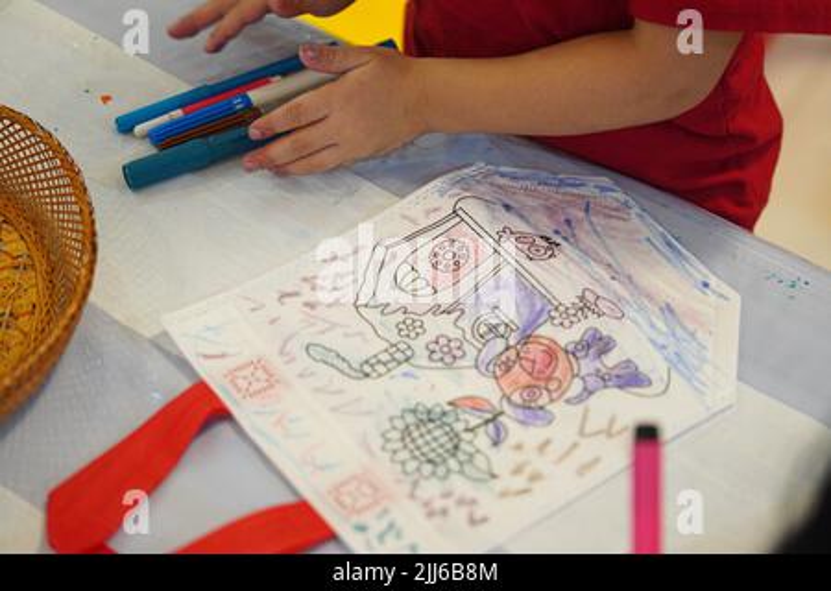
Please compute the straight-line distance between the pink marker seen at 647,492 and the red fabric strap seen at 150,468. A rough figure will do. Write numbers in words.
Twenty centimetres.
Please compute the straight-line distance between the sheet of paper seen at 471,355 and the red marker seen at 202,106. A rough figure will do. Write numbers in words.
Twenty centimetres.
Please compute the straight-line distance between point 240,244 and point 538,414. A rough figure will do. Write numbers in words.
Sixteen centimetres.
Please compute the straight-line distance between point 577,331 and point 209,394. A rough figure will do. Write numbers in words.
Sixteen centimetres.
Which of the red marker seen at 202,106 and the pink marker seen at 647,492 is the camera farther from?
The red marker.
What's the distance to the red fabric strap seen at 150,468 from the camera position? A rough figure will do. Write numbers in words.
Fifty-seven centimetres.
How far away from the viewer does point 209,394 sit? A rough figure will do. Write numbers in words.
Fifty-nine centimetres.
